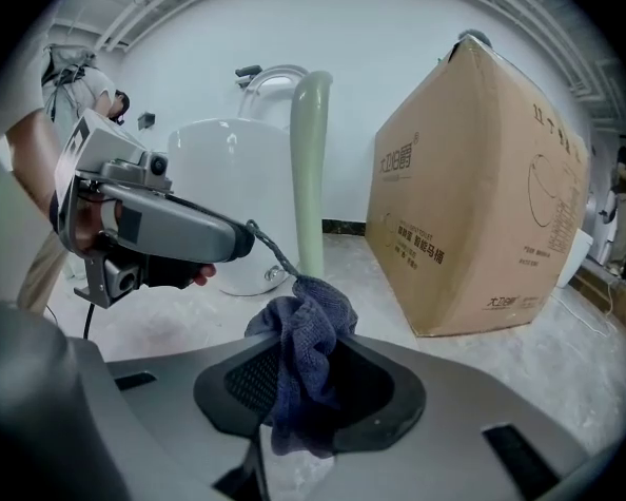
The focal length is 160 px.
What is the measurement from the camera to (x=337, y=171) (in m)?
0.921

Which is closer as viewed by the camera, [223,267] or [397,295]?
[223,267]

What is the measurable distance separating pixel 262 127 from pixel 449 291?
49.8 centimetres

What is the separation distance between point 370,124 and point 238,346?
44.87 inches

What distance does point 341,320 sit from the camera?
10.5 centimetres

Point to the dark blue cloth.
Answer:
(302, 343)

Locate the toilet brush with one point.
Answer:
(309,174)

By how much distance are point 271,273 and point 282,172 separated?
10.49 inches

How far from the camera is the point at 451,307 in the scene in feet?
0.870

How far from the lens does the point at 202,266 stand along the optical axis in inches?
4.69

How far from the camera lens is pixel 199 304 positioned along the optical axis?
38.2cm

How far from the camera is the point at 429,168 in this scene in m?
0.309

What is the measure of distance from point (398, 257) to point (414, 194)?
0.665 feet

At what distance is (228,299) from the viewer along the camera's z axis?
1.373 feet

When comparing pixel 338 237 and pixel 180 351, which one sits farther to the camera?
pixel 338 237

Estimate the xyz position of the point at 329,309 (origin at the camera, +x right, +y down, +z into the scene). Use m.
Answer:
(0.012, 0.042, 0.108)

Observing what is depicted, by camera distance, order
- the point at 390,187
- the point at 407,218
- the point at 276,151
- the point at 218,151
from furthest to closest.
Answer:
the point at 390,187 → the point at 407,218 → the point at 276,151 → the point at 218,151

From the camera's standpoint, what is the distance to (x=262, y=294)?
1.490ft

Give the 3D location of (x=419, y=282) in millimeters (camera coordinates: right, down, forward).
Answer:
(267, 78, 350)
